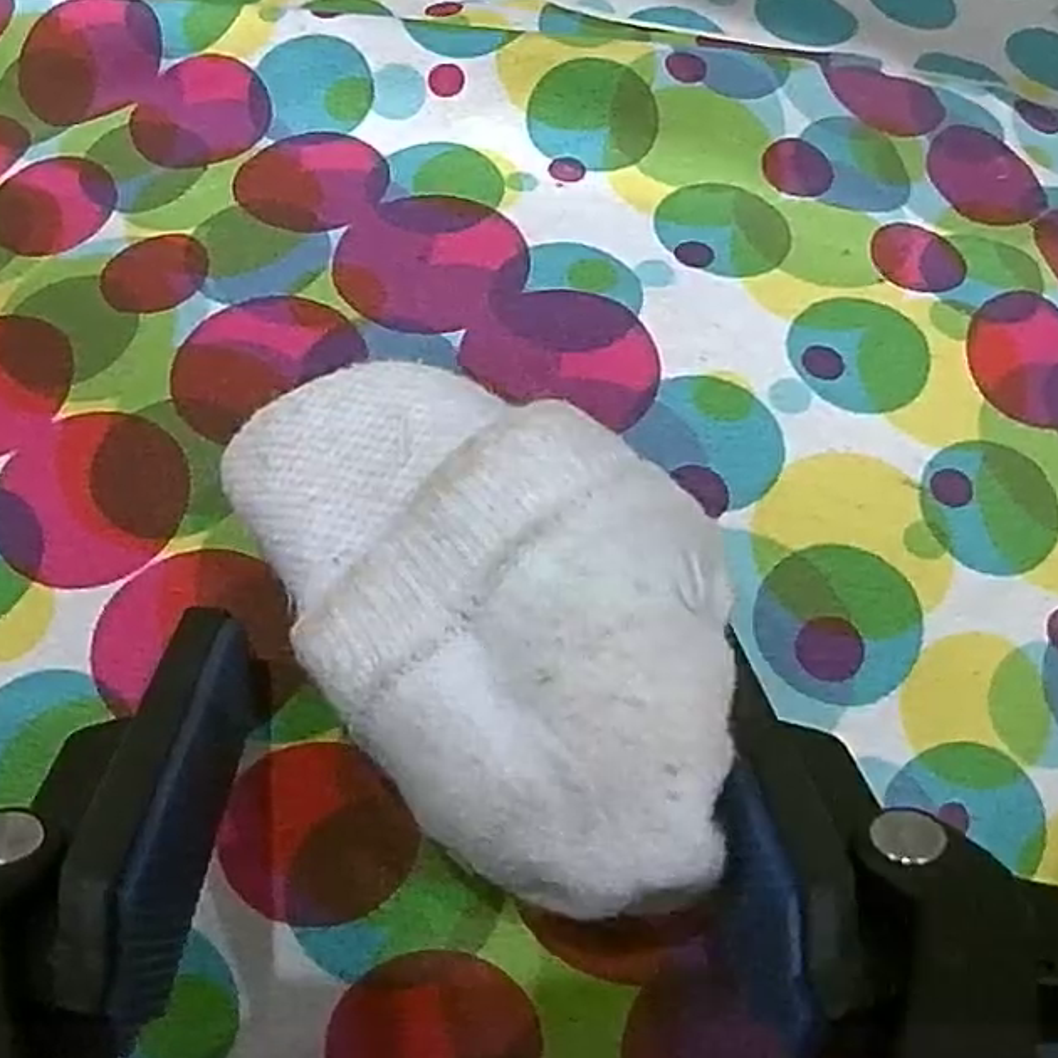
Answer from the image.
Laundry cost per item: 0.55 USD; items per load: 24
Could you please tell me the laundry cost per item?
0.55 USD

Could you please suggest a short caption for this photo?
Folded white sock between gripper jaws

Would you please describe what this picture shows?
A white knitted item that looks like a folded sock lies on a colourful circle-patterned fabric, between the dark jaws of a gripper.

How much jaw opening does the white sock at (508, 633) require? Reply in plain English.
Probably around 4 centimetres.

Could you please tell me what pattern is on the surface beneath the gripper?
Overlapping multicoloured circles

